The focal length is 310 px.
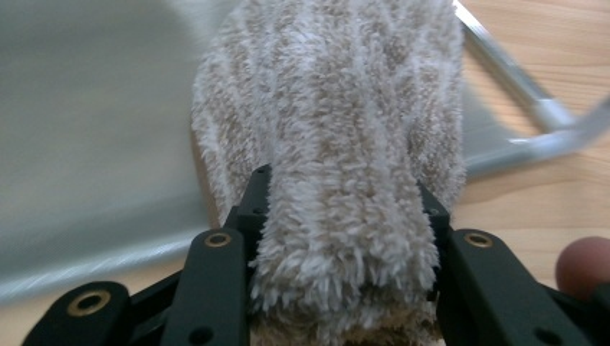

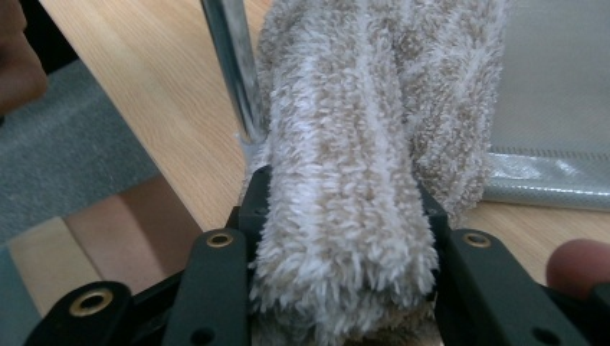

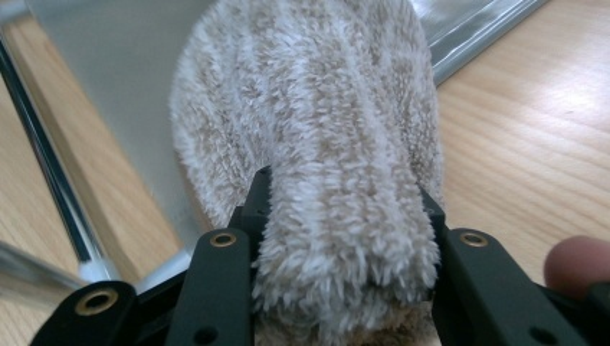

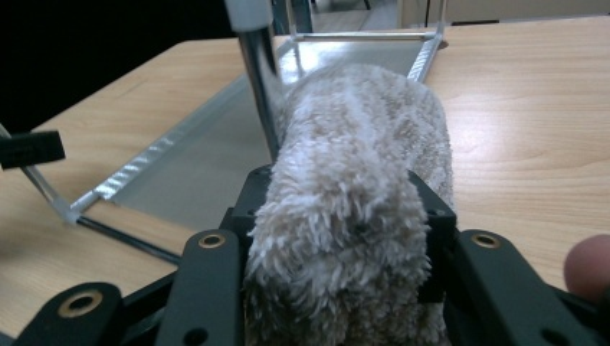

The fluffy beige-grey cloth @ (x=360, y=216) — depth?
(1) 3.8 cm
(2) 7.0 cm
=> 2
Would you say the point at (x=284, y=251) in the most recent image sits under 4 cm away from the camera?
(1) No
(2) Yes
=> 1
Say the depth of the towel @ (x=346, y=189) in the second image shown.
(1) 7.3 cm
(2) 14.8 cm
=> 1
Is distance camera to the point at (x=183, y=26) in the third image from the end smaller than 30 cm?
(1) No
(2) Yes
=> 2
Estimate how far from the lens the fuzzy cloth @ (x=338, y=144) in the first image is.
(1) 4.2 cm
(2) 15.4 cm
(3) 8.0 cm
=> 3
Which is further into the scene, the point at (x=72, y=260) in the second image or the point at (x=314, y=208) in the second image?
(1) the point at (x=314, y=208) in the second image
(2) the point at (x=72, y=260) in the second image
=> 2
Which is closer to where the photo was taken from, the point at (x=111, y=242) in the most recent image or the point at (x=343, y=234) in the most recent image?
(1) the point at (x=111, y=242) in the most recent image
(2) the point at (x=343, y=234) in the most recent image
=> 2
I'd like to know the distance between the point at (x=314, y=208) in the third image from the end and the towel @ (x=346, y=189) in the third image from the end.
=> 0.9 cm
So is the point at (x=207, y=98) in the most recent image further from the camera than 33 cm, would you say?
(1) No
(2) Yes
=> 2
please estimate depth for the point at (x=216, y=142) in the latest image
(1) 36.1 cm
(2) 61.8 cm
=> 1
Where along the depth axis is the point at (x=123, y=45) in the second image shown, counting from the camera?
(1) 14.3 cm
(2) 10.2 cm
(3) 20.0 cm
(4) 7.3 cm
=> 3
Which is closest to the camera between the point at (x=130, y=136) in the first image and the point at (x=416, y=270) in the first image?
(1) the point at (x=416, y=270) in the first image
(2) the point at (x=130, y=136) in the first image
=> 1
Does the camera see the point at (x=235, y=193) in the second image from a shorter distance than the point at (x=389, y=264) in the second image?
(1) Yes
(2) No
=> 2
